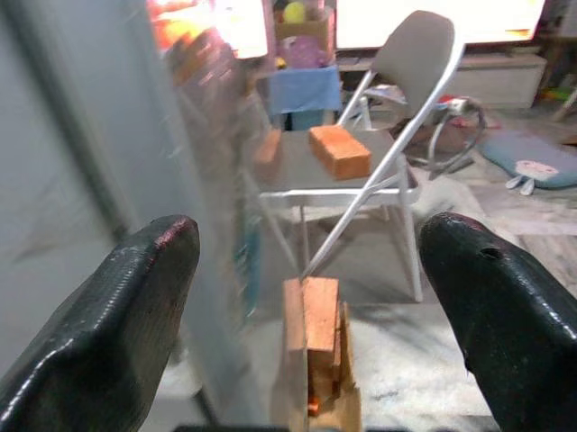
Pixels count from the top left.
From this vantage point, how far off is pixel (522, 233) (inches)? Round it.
Maybe 51in.
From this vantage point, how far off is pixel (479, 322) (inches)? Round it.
Maybe 3in.
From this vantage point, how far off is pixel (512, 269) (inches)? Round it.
Maybe 3in.
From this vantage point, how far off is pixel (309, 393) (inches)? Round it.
Maybe 33in.
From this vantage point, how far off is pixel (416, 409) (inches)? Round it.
Maybe 33in.
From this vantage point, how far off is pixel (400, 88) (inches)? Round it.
Maybe 34in.
